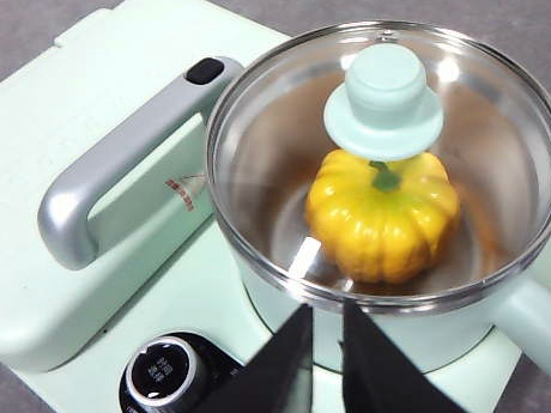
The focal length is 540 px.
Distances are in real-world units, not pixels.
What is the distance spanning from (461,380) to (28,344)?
0.678 ft

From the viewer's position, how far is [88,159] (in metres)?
0.27

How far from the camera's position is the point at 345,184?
10.64 inches

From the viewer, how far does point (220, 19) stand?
38.2 cm

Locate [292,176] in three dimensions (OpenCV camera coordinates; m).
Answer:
(0.010, -0.016, 0.296)

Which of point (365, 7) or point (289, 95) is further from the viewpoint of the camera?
point (365, 7)

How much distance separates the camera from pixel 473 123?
25.7 cm

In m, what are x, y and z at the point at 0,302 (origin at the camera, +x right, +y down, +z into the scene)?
(-0.132, 0.046, 0.277)

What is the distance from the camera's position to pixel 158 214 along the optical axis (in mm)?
298

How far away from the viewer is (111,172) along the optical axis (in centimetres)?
26.8

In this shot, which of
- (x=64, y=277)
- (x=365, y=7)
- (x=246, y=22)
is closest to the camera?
(x=64, y=277)

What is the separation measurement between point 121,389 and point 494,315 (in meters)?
0.18

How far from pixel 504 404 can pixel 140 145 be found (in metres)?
0.25

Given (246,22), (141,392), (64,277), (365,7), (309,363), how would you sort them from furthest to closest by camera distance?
(365,7) → (246,22) → (64,277) → (141,392) → (309,363)

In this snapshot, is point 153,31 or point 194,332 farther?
point 153,31

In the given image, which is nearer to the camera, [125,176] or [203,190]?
[125,176]

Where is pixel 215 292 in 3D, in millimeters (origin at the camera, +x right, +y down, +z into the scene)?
(-33, 47, 301)

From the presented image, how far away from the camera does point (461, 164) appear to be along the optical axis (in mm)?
269

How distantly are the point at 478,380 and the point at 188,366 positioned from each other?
0.14 meters

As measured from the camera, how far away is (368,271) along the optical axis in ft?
0.86

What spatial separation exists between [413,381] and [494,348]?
206 mm

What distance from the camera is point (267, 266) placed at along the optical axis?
0.686 ft

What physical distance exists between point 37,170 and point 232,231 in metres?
0.16
